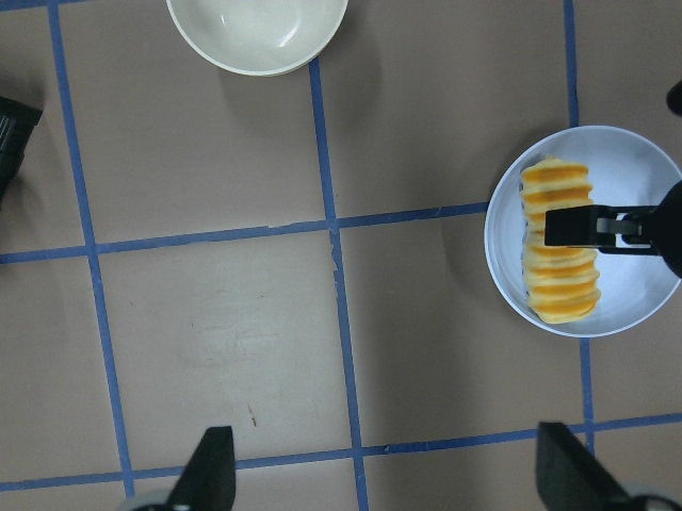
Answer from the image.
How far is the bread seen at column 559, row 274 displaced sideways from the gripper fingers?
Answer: Right 0.186 m.
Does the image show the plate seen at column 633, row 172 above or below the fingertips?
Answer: Above.
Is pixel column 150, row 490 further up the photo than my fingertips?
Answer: No.
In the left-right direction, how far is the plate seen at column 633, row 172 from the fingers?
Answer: Right 0.269 m.
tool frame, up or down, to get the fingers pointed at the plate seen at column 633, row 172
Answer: Up.
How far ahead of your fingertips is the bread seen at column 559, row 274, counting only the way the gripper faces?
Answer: 0.294 m.
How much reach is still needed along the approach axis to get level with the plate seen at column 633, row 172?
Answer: 0.330 m.
